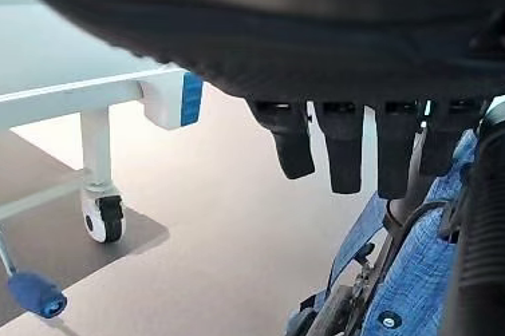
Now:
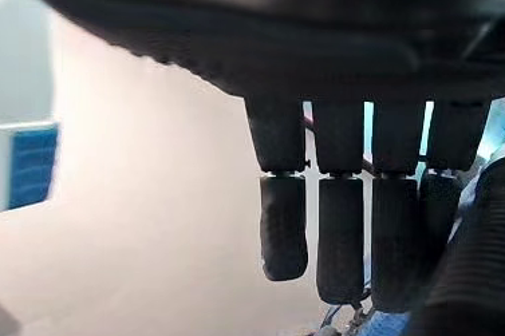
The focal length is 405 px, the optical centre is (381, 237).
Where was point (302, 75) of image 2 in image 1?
on the gripper
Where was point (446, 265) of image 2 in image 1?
on the gripper
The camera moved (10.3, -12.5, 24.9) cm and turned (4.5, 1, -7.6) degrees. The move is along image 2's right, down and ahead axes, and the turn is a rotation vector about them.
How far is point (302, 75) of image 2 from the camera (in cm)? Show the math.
Match in image 1: it moves with the camera, so can't triangulate
Estimated depth ≈ 6.9 cm
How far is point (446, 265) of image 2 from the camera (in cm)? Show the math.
Match in image 1: it moves with the camera, so can't triangulate
Estimated depth ≈ 8.1 cm
